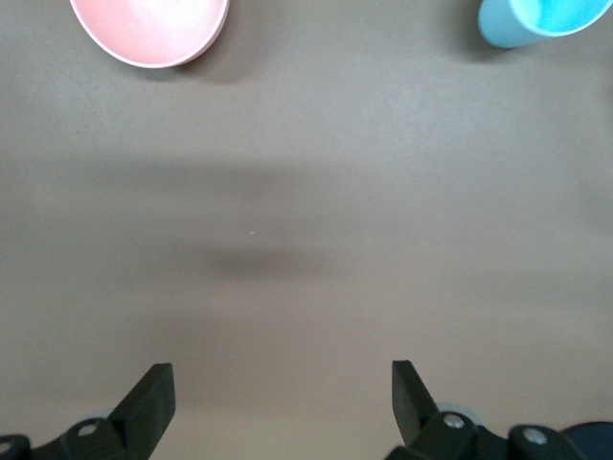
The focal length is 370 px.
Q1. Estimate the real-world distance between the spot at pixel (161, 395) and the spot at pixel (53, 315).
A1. 388 mm.

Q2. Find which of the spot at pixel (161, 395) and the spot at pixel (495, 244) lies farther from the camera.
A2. The spot at pixel (495, 244).

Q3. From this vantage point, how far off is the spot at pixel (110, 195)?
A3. 394 mm.

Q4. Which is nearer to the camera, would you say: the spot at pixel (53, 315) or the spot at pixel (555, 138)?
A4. The spot at pixel (555, 138).

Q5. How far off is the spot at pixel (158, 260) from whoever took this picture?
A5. 409 mm.

